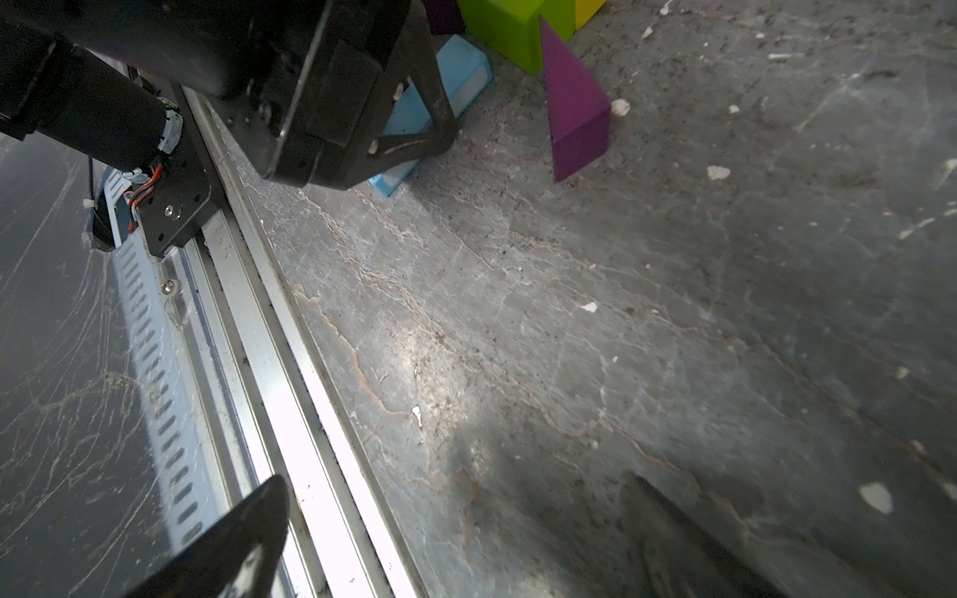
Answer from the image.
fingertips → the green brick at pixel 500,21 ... 19.2 cm
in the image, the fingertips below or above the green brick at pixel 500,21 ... below
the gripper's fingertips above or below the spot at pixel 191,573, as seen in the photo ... above
